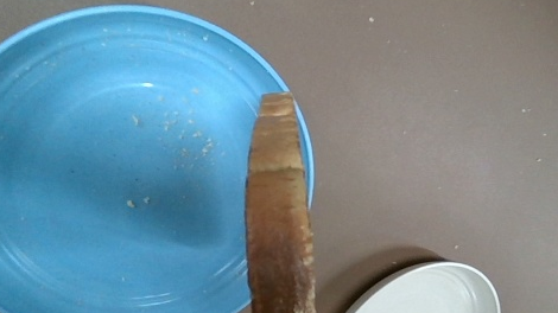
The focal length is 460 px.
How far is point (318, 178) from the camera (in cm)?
33.7
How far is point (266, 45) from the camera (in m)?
0.287
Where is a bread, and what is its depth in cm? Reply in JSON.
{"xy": [280, 248], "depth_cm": 11.6}
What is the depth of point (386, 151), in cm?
35.7
